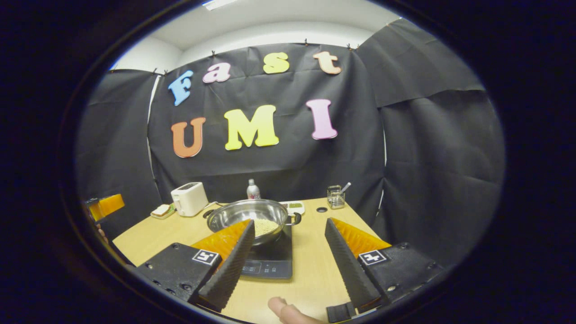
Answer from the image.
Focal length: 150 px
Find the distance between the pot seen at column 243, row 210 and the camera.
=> 20in
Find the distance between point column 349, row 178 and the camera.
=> 36in
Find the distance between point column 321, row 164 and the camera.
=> 36in
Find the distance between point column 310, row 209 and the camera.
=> 27in
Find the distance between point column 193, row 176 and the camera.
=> 35in
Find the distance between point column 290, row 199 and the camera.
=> 37in
